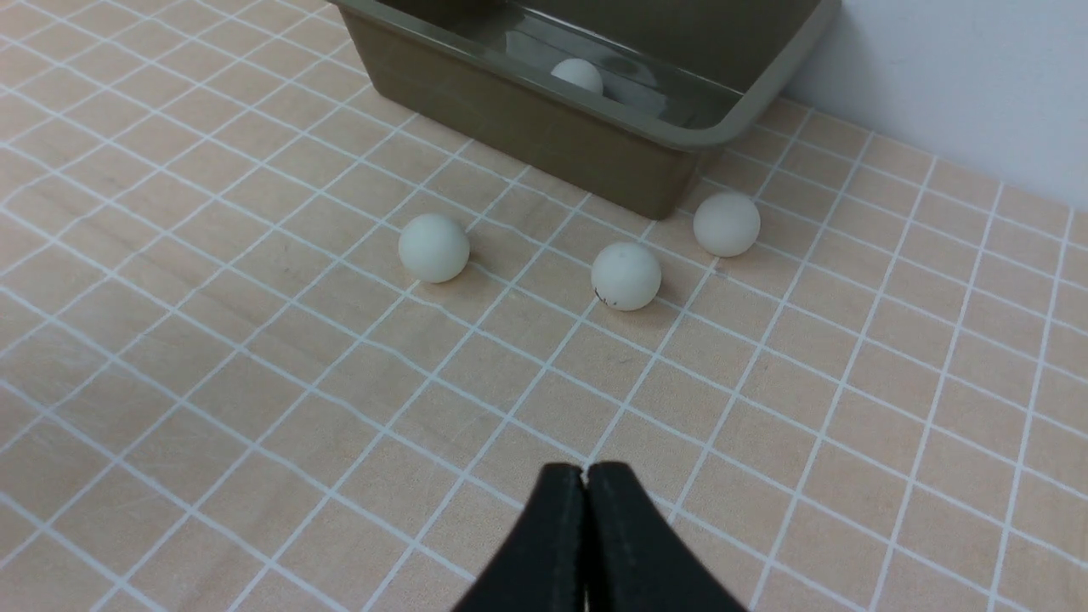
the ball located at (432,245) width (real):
4.0 cm.
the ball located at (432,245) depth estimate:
42.6 cm.
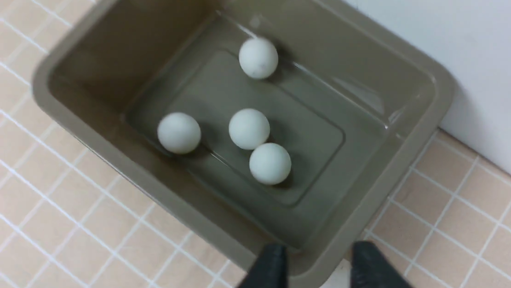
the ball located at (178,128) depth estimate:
39.1 cm.
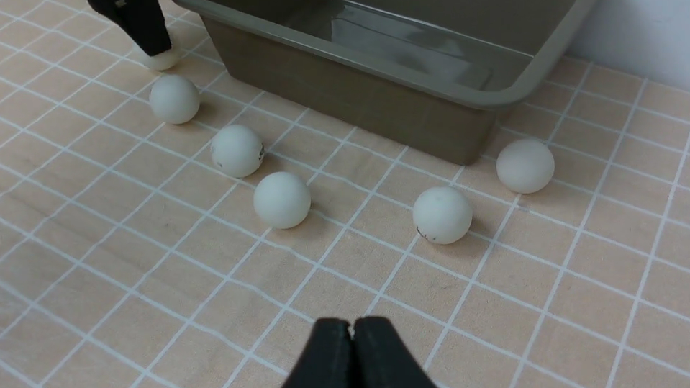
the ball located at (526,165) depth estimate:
46.2 cm.
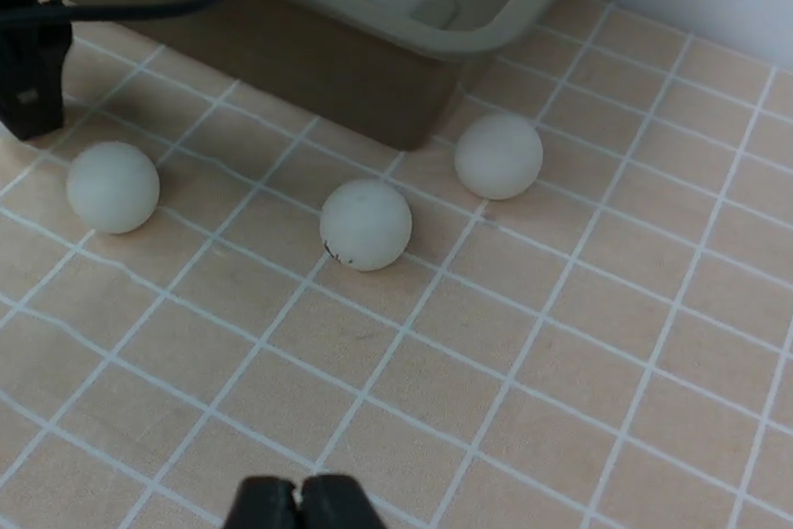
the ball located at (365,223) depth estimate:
42.1 cm.
